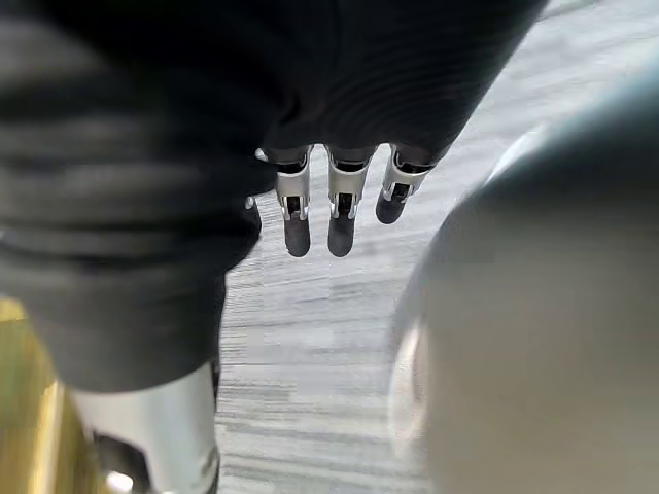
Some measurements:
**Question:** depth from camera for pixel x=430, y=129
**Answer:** 7.0 cm

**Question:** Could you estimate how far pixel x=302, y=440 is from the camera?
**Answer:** 60.4 cm

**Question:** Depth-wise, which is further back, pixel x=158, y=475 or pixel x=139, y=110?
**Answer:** pixel x=158, y=475

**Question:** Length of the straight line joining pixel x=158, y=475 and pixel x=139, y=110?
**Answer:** 6.4 cm

